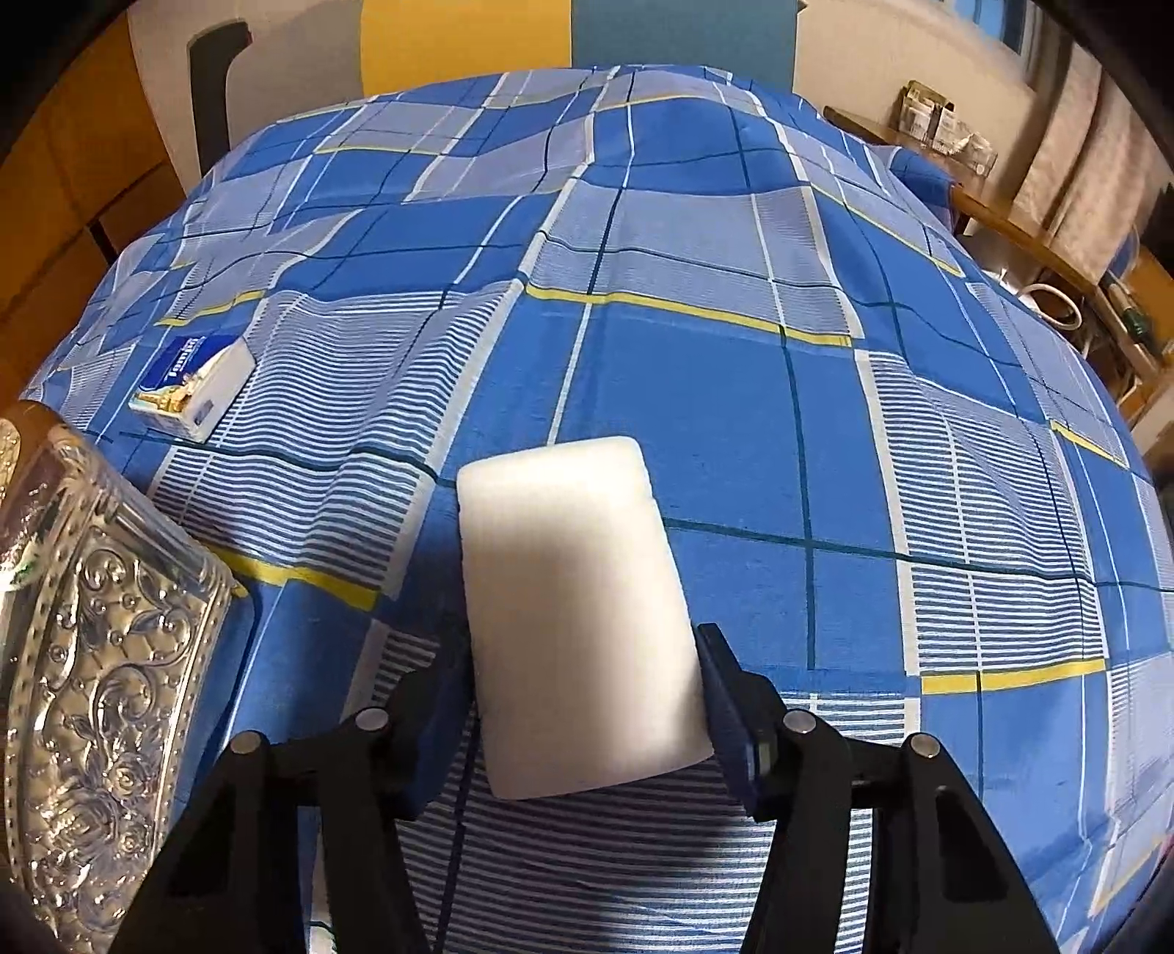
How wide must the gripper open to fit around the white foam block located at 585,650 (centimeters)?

It's about 5.4 centimeters across.

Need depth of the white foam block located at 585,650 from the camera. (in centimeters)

Close to 10.4 centimeters.

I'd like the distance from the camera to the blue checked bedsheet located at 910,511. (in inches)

Looks like 5.6 inches.

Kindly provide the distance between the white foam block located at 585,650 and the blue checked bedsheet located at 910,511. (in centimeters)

It comes to 13.8 centimeters.

